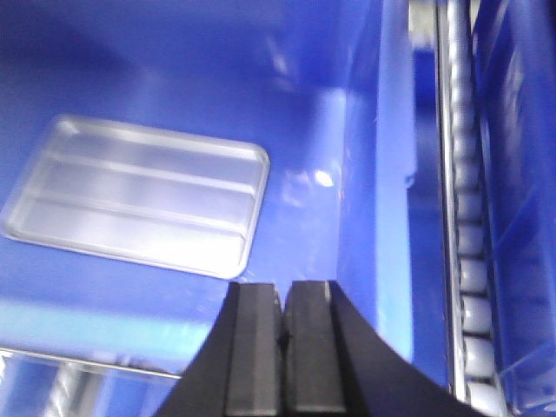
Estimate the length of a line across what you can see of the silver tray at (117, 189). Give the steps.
True size ≈ 26.3 cm
Edges: (23, 172), (258, 215)
Size in the image = √((258 − 23)² + (215 − 172)²) = 239 px
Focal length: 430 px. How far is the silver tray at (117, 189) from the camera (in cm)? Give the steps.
Depth = focal length × true size / size in the image = 430 × 26.3 / 239 = 47.3 cm
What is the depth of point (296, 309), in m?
0.099
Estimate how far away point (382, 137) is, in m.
0.270
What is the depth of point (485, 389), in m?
0.362
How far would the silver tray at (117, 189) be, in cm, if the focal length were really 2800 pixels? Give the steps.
Depth = focal length × true size / size in the image = 2800 × 26.3 / 239 = 308.1 cm
